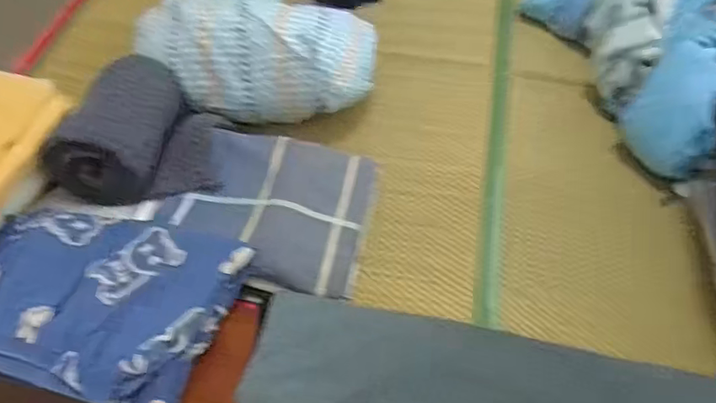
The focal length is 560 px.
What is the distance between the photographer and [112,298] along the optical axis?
0.58 metres

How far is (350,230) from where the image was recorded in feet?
2.16

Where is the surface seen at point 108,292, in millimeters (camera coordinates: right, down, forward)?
(-260, 95, 580)

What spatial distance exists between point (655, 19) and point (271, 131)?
53.4cm

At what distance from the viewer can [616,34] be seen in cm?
77.7

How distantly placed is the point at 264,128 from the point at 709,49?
590 mm

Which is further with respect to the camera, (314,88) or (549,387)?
(314,88)

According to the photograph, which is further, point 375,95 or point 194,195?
point 375,95

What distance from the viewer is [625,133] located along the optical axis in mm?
763

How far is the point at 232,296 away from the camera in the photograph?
23.45 inches

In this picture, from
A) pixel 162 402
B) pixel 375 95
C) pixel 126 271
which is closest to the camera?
pixel 162 402

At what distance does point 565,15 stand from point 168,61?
1.953 feet

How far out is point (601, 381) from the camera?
0.55 metres

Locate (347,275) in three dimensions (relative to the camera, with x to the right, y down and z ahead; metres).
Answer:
(-0.013, 0.085, 0.651)

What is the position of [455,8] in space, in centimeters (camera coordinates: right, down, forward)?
(16.1, -32.2, 93.8)

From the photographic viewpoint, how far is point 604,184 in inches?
29.03

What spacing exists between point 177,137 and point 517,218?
1.484ft

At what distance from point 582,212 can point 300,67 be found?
40.3cm

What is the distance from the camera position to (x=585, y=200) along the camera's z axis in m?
0.73

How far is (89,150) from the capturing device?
26.09 inches

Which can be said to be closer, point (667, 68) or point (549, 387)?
point (549, 387)

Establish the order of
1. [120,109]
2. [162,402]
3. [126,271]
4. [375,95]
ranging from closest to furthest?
[162,402]
[126,271]
[120,109]
[375,95]

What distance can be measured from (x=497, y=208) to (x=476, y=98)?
18.0 cm
